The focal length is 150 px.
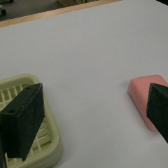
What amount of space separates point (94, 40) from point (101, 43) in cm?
1.7

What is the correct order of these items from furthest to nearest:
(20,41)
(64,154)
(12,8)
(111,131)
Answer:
(12,8) > (20,41) > (111,131) > (64,154)

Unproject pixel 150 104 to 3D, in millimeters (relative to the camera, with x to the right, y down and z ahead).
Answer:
(42, 13, 96)

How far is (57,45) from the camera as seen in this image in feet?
1.029

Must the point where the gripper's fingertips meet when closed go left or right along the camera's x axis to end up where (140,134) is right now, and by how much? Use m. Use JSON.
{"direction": "right", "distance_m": 0.066}

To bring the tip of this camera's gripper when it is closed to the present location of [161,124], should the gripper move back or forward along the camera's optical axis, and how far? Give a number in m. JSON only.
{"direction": "back", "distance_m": 0.027}

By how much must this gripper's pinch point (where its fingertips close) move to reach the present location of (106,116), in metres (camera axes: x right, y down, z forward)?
(0.025, 0.038, 0.098)

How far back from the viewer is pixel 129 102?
230mm

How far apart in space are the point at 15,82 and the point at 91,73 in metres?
0.124

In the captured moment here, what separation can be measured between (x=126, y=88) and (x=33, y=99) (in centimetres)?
19.3

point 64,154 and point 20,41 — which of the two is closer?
point 64,154

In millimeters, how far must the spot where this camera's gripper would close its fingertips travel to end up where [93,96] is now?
120

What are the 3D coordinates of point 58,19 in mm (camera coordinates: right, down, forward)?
(-66, -165, 388)

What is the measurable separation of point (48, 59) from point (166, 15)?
370 mm

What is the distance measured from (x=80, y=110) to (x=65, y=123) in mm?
29

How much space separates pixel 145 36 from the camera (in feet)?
1.170

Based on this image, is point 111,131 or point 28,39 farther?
point 28,39

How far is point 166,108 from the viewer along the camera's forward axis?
8.2 cm

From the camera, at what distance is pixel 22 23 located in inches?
14.49

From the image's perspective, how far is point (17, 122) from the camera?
0.065m

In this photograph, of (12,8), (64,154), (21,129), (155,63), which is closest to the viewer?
(21,129)

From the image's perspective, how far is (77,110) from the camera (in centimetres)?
21.6

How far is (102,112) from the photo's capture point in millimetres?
215

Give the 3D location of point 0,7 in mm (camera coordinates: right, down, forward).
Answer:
(-879, -805, 1560)

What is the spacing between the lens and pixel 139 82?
0.220 m

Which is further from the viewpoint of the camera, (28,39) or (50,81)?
(28,39)

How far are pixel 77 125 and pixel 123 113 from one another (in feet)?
0.223
